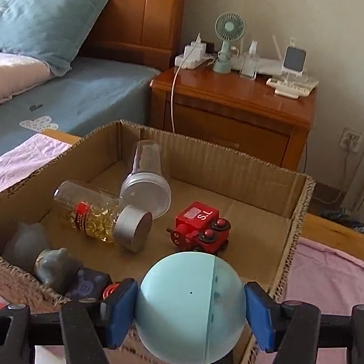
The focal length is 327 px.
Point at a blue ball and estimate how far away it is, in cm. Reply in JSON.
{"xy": [187, 307], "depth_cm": 11.3}
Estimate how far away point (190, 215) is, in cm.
31.5
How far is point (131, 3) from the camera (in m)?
0.942
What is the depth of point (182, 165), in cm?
39.2
